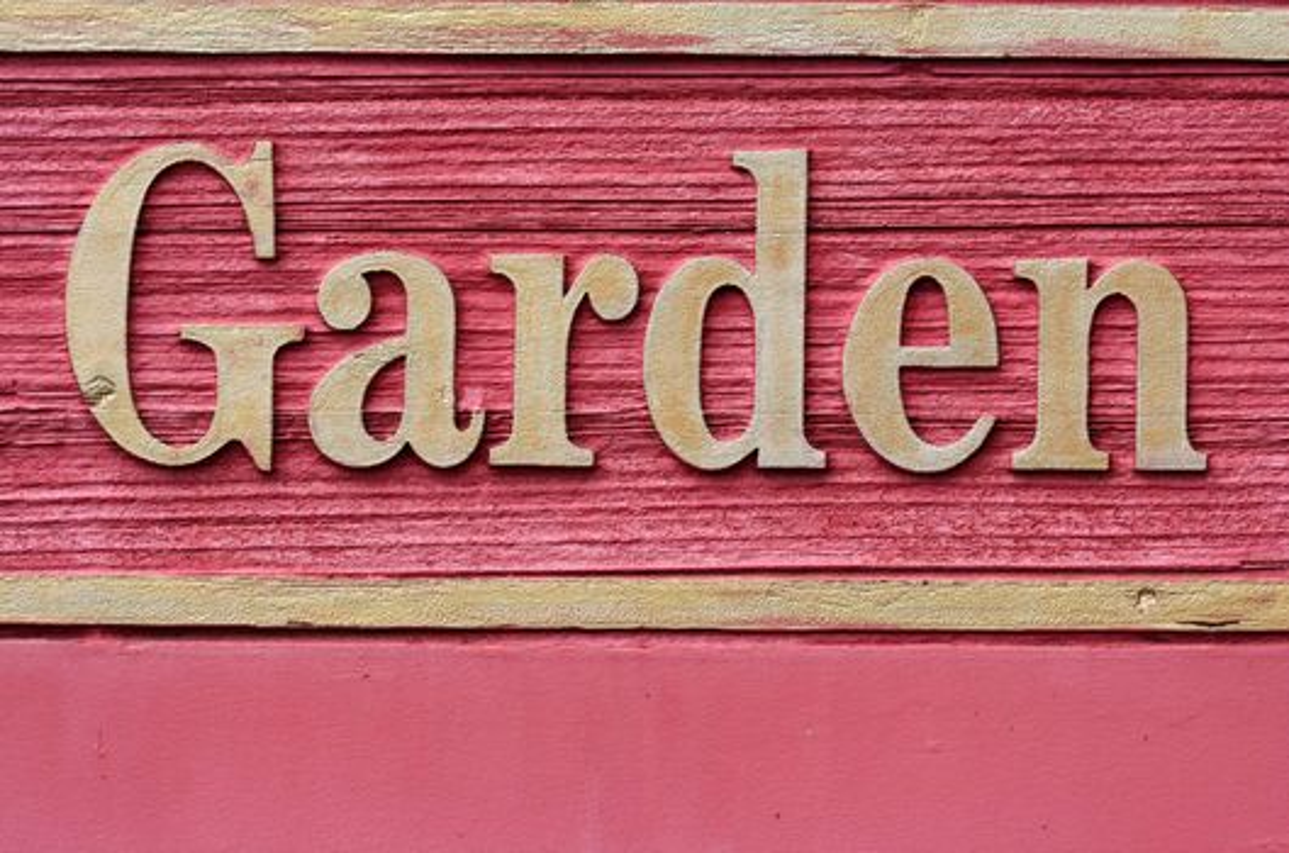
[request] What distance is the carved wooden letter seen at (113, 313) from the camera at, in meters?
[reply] 0.927 m.
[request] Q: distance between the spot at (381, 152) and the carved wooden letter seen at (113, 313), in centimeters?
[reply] 13.8 cm.
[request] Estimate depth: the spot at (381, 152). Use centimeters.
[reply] 93.2 cm.
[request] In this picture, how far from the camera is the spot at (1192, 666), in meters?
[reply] 0.927 m.
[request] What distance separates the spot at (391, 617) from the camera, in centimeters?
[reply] 92.5 cm.
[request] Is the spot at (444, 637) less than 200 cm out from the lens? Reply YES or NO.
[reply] YES.
